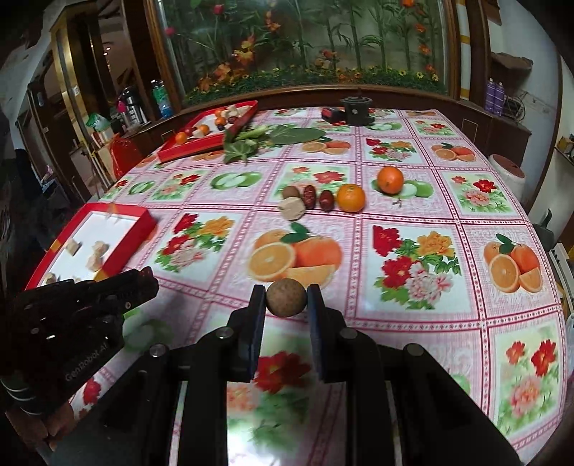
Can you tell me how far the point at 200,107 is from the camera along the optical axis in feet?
3.871

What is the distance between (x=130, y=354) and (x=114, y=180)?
1.637 meters

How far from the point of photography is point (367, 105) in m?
0.394

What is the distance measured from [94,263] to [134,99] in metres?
1.849

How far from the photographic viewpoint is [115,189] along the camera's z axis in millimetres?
416

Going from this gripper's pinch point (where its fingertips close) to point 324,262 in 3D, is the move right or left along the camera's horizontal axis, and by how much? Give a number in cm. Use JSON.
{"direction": "right", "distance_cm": 3.5}

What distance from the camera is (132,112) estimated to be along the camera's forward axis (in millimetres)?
1298

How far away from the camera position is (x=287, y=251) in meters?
0.213

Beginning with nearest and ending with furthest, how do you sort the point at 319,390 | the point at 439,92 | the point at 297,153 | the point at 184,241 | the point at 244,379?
the point at 244,379 < the point at 319,390 < the point at 184,241 < the point at 297,153 < the point at 439,92

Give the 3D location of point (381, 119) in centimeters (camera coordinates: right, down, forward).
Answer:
(23.5, -28.3, 44.2)

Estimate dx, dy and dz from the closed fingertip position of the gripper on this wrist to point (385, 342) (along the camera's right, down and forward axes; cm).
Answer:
(7.3, 4.1, 0.7)

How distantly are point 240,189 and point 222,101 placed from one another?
46.18 inches

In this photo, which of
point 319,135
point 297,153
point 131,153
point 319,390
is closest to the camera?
point 319,390

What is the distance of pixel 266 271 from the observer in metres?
0.201

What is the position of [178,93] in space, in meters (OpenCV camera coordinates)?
(-0.736, -0.991, 1.166)

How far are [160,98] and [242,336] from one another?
65.62 inches

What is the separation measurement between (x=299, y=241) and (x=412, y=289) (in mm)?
118

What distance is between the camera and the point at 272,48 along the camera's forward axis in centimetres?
91.8

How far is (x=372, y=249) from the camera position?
0.650ft

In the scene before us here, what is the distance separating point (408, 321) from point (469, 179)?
24.8 centimetres

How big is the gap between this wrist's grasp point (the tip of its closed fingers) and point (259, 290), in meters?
0.025

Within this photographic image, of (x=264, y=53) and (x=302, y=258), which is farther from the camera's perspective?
(x=264, y=53)

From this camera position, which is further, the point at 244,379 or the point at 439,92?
the point at 439,92

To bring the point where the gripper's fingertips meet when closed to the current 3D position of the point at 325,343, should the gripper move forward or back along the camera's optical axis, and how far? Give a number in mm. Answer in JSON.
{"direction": "back", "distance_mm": 60}

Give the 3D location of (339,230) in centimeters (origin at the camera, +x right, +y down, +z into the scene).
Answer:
(5.6, -0.6, 22.2)

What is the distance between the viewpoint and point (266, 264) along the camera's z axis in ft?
0.676

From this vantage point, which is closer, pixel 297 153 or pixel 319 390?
pixel 319 390
